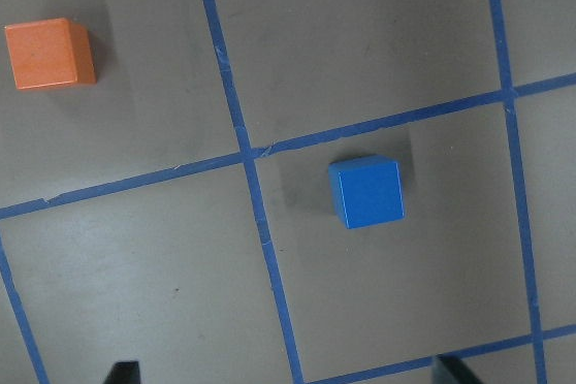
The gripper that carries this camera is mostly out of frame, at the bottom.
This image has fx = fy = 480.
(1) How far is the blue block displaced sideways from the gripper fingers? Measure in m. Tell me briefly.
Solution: My estimate is 0.083 metres to the right.
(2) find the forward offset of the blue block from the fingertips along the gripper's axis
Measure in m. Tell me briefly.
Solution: 0.233 metres along the approach axis.
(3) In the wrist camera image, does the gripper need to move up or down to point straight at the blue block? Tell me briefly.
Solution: In the picture, up.
